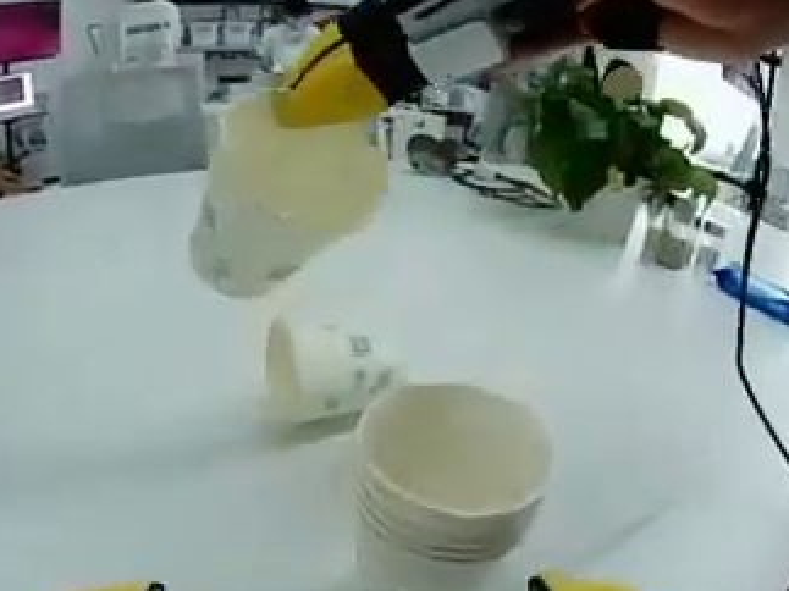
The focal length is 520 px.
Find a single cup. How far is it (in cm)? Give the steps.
Location: (326, 372)
Edge pixels: (332, 326), (332, 418)
Span in the image = 418 − 326 = 92 px
True span ≈ 5.9 cm
Depth = focal length × true span / span in the image = 520 × 5.9 / 92 = 33.3 cm
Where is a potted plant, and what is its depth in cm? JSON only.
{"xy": [611, 128], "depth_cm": 68.3}
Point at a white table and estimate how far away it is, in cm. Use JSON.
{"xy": [37, 421], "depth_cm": 33.3}
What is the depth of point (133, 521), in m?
0.268
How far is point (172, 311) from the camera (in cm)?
49.2
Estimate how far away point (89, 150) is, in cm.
139.9
